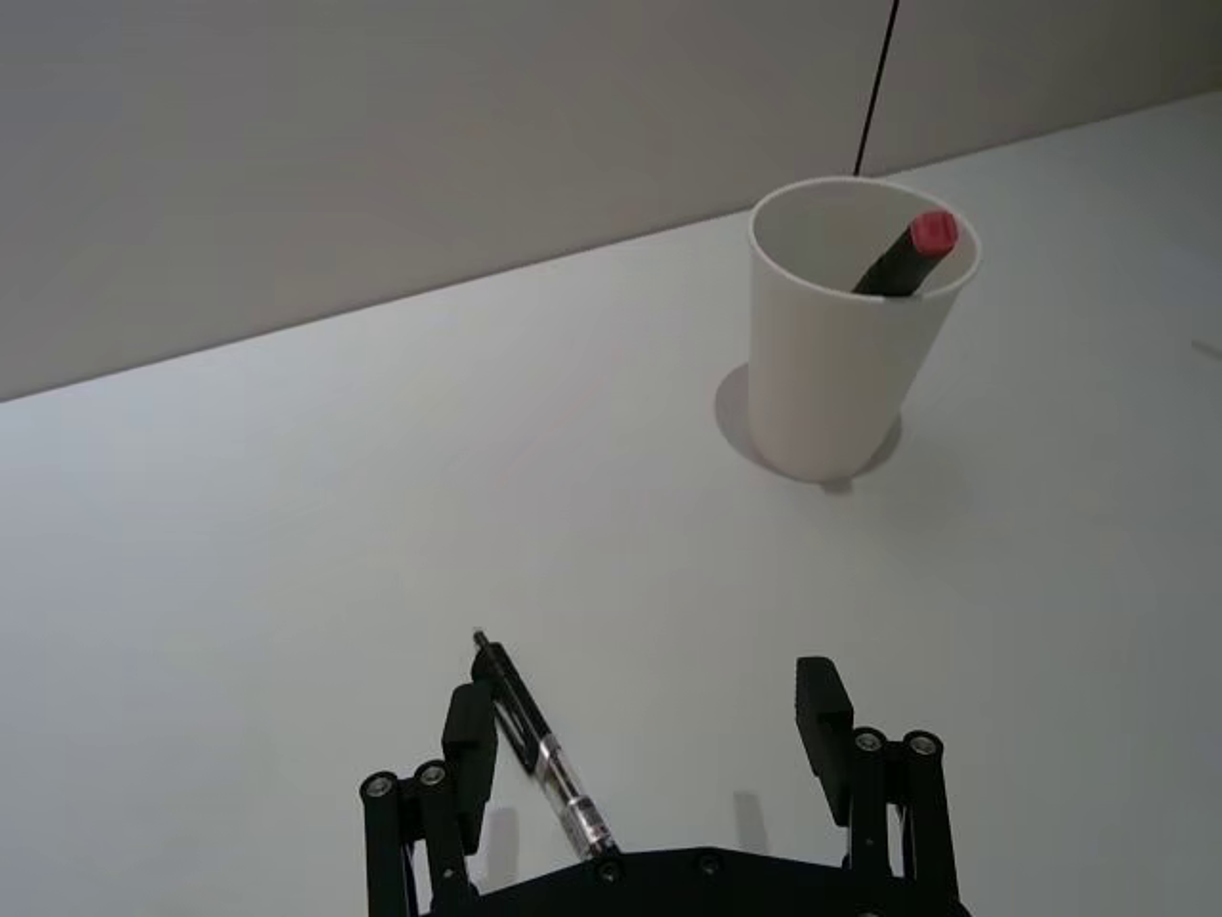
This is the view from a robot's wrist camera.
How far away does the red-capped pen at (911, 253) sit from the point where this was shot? around 23.5 cm
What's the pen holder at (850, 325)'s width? around 7.2 cm
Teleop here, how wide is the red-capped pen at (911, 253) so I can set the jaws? around 1.5 cm
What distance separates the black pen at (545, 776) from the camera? around 25.5 cm
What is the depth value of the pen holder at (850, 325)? around 26.6 cm
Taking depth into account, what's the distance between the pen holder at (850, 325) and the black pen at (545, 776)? around 18.9 cm
